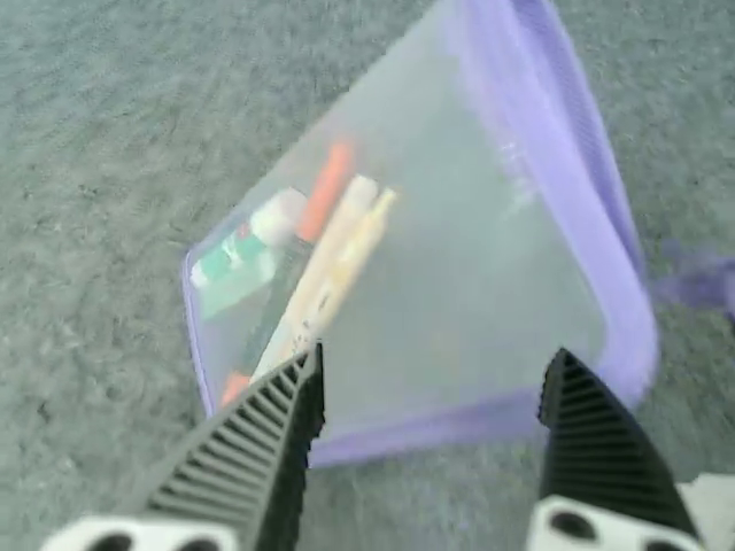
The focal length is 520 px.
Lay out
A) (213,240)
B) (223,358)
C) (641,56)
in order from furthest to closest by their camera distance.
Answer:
1. (641,56)
2. (213,240)
3. (223,358)

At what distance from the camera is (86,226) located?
29.3 centimetres

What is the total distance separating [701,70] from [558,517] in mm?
438

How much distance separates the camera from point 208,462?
0.291 feet

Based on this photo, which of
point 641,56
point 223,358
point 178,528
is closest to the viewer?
point 178,528

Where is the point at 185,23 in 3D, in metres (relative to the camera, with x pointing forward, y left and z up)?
(0.344, 0.119, 0.167)

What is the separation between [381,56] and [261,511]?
0.337 metres

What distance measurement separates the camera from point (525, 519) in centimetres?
27.8

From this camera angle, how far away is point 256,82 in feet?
1.109

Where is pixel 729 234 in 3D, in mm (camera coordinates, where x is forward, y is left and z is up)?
(353, -248, 28)

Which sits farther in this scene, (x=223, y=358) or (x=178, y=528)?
(x=223, y=358)

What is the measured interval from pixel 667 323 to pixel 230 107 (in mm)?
307

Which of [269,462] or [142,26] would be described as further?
[142,26]

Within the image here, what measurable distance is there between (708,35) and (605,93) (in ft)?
0.395

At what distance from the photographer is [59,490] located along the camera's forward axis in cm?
25.1

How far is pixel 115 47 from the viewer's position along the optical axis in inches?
13.03

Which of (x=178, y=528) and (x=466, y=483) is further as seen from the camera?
(x=466, y=483)

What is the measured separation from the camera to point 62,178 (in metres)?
0.300

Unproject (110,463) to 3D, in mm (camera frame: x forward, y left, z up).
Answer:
(258, 126, -93)

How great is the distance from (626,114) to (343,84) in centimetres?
20.3

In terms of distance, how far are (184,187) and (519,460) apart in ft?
0.814

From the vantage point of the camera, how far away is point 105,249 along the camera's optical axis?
29.0 cm

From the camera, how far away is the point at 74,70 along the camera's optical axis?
0.322 metres
